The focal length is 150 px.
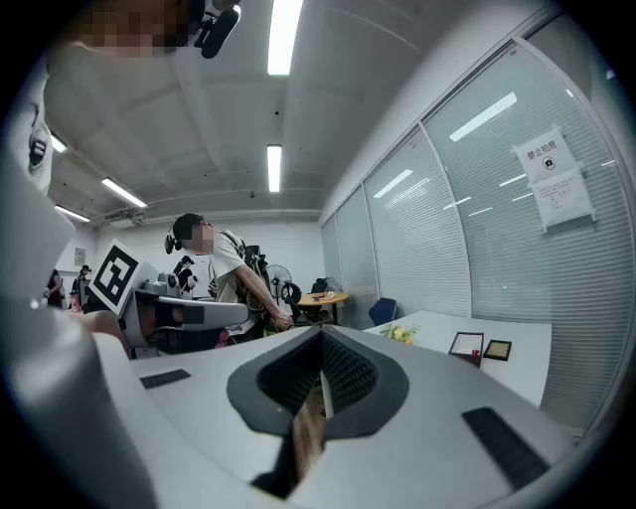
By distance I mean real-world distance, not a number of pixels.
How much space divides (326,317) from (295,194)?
10.893 feet

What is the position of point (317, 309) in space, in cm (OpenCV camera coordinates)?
(-7.2, 101.0, 256.5)

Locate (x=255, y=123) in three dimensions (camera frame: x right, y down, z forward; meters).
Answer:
(-1.159, -2.279, 2.046)

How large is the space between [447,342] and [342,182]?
265.7 cm

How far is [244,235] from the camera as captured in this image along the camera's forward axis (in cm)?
374.8

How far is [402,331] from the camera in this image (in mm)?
668

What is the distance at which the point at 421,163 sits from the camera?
1055 mm

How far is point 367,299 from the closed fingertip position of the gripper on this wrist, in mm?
2172

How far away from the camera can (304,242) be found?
13.228ft

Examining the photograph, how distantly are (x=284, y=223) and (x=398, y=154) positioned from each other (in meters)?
3.265

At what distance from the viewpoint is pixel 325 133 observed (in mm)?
2379

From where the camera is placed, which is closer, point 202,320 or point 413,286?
point 202,320

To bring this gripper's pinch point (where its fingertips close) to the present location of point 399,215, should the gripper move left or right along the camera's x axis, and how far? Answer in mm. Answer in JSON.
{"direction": "right", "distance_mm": 800}

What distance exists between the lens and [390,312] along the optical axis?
142.6cm

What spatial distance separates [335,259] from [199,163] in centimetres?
386.6

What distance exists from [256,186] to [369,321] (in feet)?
13.193

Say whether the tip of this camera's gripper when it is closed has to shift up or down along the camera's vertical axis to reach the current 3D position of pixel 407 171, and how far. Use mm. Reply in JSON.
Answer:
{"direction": "up", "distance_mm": 832}

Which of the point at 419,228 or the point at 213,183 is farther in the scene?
the point at 213,183

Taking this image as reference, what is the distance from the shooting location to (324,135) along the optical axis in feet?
7.951

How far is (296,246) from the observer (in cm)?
397.8

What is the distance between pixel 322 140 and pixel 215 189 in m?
3.158

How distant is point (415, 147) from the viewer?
3.514 ft

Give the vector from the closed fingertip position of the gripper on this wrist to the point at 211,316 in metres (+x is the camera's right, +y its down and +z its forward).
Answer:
(-0.102, 0.010, 0.016)

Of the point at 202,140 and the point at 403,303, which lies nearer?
the point at 403,303

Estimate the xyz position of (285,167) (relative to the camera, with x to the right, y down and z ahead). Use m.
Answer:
(-0.834, -1.984, 3.175)

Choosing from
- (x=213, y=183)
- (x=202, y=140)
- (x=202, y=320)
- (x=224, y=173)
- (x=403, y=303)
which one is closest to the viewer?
(x=202, y=320)

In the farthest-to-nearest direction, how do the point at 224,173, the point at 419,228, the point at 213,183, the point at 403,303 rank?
1. the point at 213,183
2. the point at 224,173
3. the point at 403,303
4. the point at 419,228
